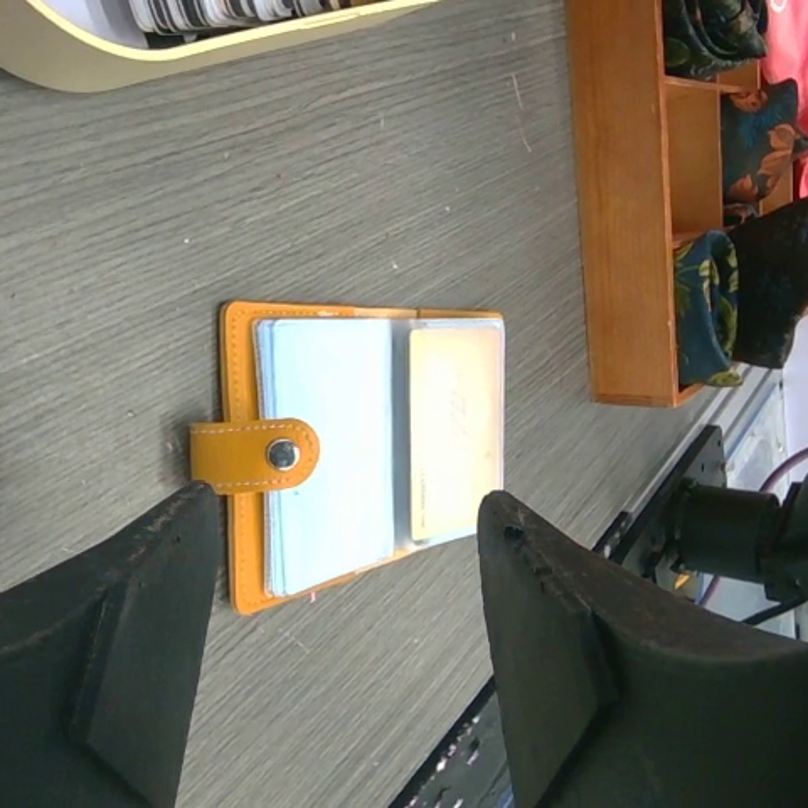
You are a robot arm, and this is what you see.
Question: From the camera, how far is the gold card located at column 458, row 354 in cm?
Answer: 30.1 centimetres

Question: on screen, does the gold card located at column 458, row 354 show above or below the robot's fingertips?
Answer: above

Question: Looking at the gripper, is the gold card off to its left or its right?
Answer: right

